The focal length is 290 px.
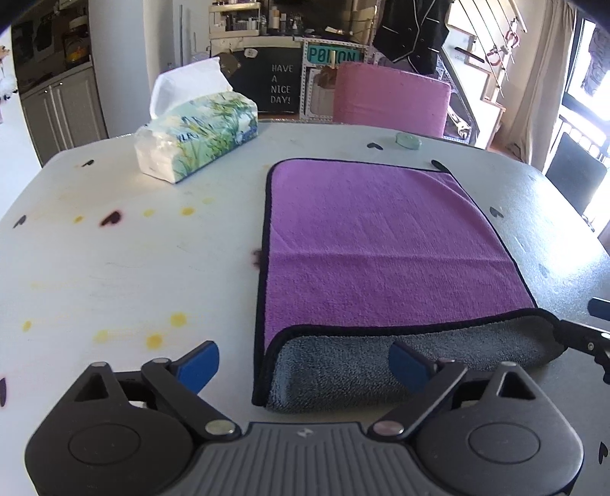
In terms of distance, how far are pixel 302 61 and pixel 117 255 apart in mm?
1771

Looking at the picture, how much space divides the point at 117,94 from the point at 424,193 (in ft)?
6.88

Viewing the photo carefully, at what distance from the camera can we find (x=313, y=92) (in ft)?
5.10

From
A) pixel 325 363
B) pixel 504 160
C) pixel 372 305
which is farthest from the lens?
pixel 504 160

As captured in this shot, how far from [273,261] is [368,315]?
9.3 cm

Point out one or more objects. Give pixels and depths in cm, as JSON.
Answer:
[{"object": "white table", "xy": [114, 267], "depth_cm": 23.3}, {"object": "tissue pack", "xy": [198, 129], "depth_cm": 30.4}, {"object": "small round pale green disc", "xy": [408, 140], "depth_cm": 44.6}, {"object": "pink chair", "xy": [392, 99], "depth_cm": 139.3}, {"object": "purple towel", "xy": [381, 244], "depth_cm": 27.1}]

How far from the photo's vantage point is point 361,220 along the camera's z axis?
0.954 ft

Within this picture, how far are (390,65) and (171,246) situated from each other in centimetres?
184.7

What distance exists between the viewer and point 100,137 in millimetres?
1575

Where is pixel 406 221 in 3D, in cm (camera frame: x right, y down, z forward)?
(11.5, -6.3, 29.8)

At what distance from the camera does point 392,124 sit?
1.51 m

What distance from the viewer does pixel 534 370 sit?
0.19m

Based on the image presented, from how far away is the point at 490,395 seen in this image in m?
0.07

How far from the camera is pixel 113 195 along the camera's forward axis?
30.6 cm

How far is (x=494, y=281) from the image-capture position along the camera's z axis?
9.97 inches

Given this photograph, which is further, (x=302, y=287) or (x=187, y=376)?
(x=302, y=287)

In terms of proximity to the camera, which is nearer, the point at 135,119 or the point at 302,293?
the point at 302,293

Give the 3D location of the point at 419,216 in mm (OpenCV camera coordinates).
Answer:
(134, -72, 306)
